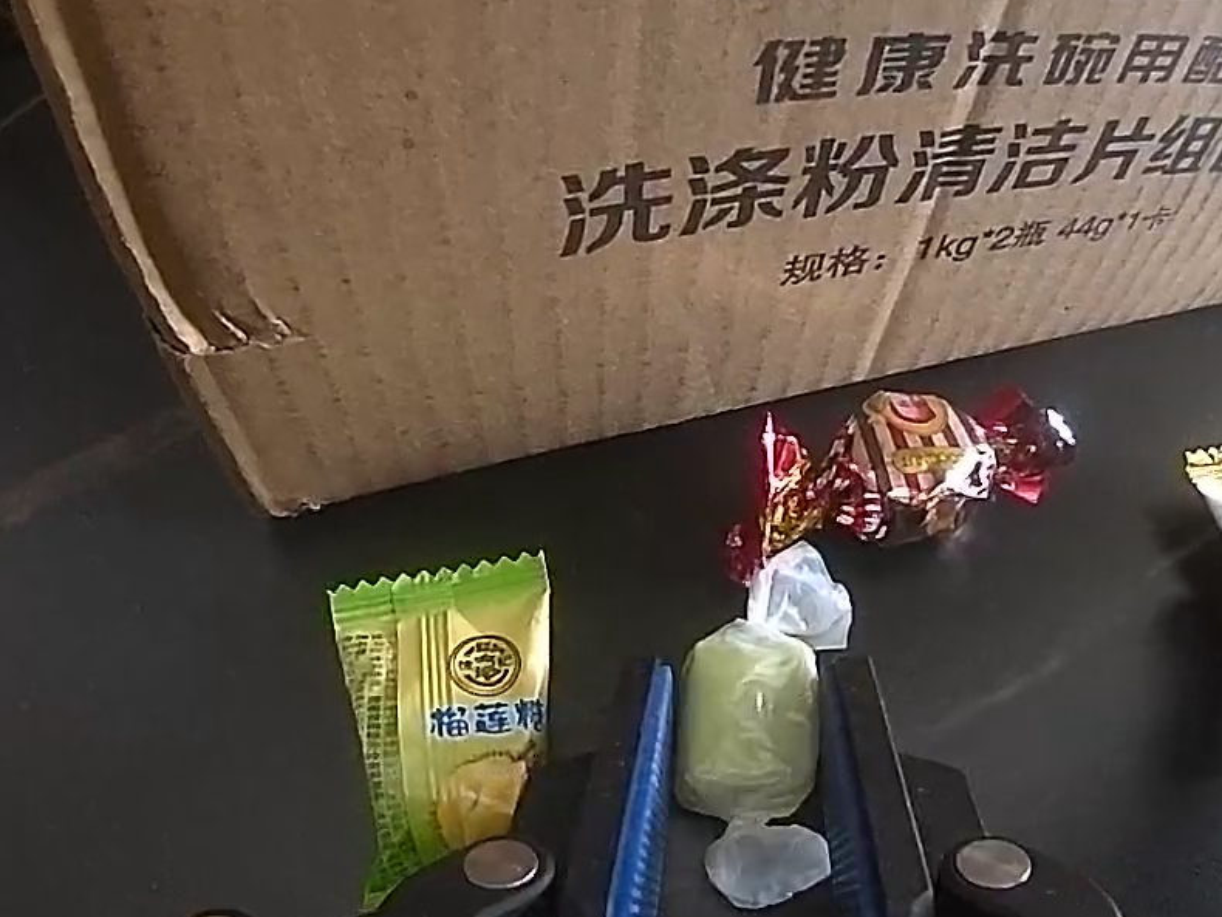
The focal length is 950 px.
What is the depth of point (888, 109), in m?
0.109
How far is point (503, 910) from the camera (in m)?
0.070
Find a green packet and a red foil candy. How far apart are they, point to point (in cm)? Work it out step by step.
Green packet: at (441, 653), depth ≈ 12.0 cm
Red foil candy: at (913, 464), depth ≈ 13.8 cm
Gap across the image ≈ 7.0 cm
Depth gap = 13.8 - 12.0 = 1.8 cm
Straight-line distance = √(gap across the image² + depth gap²) = √(7.0² + 1.8²) = 7.2 cm
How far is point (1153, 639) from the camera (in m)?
0.144
